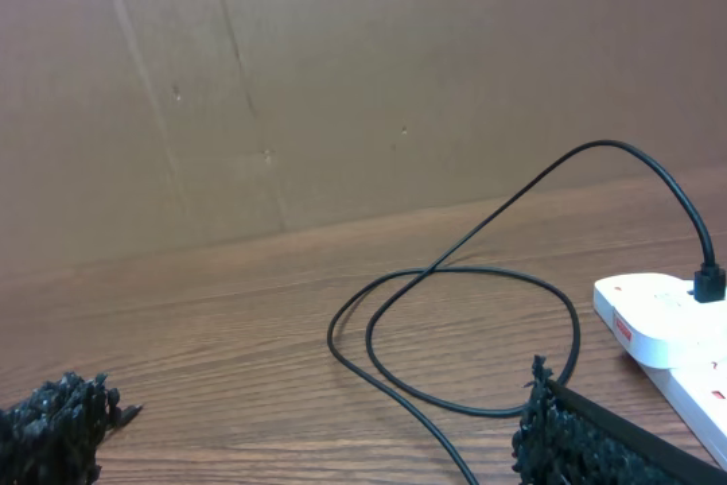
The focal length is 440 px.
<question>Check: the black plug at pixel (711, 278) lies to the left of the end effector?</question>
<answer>no</answer>
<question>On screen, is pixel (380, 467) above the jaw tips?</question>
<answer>no</answer>
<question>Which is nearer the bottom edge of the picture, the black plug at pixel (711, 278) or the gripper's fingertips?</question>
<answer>the gripper's fingertips</answer>
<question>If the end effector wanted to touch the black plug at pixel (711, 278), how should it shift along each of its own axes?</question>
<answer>231 mm right / 54 mm down / 152 mm forward</answer>
